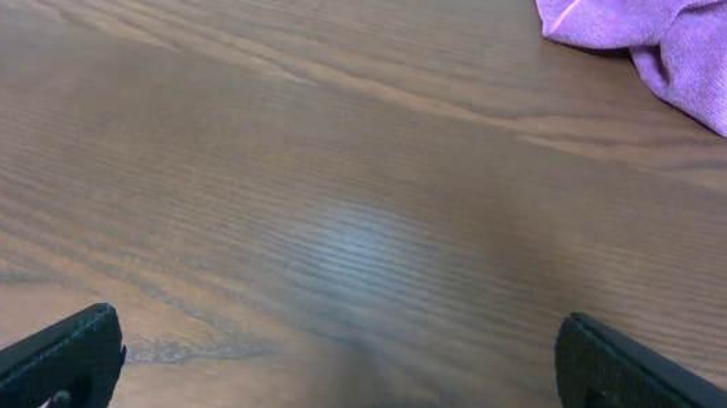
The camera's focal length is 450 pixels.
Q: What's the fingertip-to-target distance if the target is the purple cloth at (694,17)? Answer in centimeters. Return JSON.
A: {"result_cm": 36.2}
